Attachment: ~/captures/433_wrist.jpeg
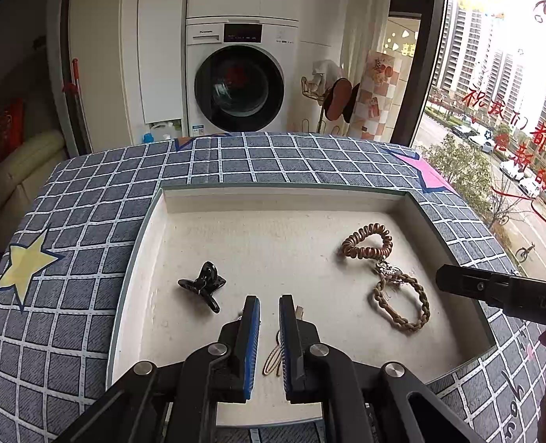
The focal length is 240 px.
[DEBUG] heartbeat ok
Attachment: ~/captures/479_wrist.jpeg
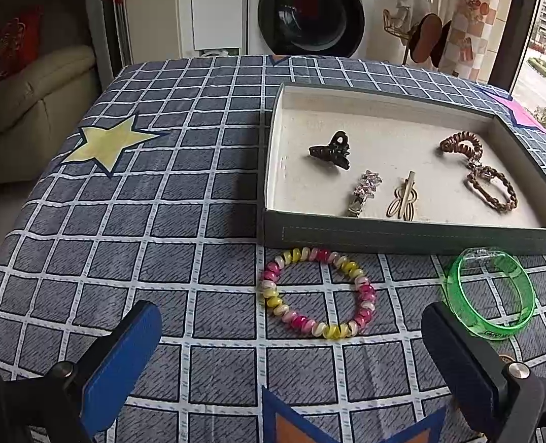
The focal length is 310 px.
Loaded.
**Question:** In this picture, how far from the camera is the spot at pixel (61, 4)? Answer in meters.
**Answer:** 0.915

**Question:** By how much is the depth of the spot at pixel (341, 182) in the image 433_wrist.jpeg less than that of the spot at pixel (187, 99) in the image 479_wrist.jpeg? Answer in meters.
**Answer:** 0.051

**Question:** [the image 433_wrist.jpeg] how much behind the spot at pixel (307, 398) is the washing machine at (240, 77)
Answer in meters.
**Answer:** 1.009

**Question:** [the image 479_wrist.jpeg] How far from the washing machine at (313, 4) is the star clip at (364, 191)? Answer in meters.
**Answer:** 1.242

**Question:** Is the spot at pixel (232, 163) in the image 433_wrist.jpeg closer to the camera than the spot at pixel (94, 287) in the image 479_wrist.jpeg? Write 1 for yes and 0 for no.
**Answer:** 0

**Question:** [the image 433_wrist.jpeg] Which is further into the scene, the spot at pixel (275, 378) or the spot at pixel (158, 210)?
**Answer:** spot at pixel (158, 210)

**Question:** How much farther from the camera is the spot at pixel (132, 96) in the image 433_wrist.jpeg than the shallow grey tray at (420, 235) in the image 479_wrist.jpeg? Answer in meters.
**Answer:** 0.761

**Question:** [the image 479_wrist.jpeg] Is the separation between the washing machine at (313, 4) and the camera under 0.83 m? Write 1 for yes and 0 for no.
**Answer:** 0

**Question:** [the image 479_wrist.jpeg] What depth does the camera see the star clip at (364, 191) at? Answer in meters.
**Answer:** 0.241

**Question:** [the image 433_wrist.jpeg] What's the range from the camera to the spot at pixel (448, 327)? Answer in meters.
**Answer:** 0.167

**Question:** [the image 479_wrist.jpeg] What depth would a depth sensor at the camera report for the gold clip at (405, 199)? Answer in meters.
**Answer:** 0.245

